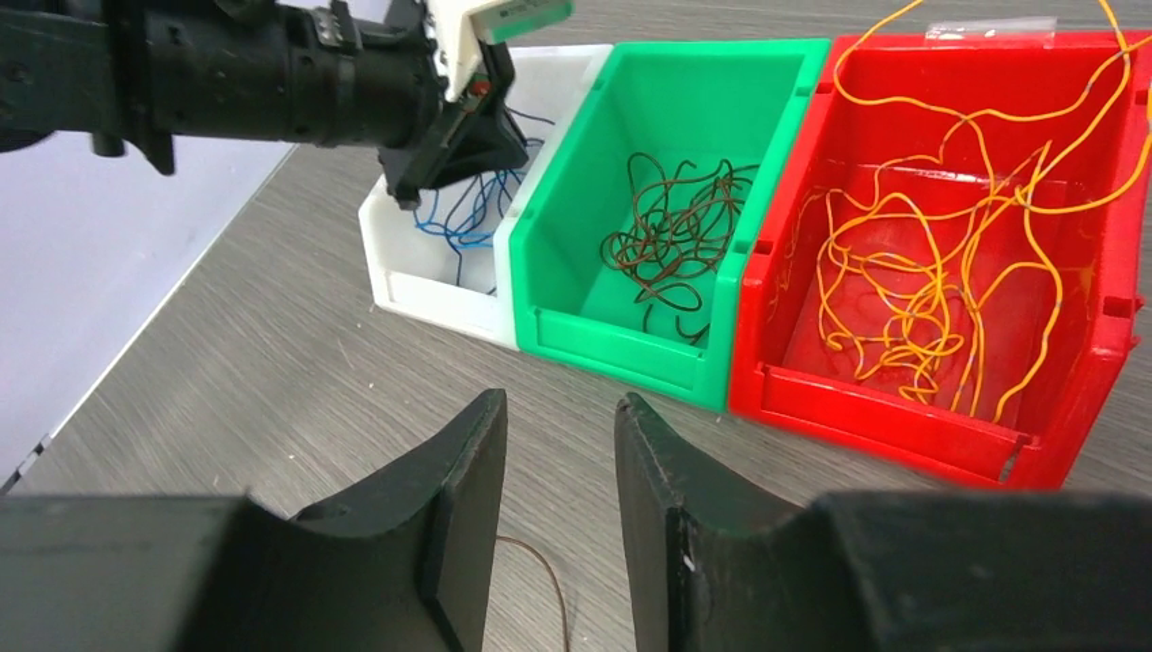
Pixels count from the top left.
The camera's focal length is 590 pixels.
How big is the green bin @ 701,102 along its longest side? -> 18.4 centimetres
How long would a straight line from the white bin @ 413,258 to the red bin @ 802,393 be? -> 26.0 centimetres
Depth to the white bin @ 413,258, please. -> 39.2 centimetres
Which is at a greater distance from the camera, the red bin @ 802,393 or the green bin @ 701,102? -> the green bin
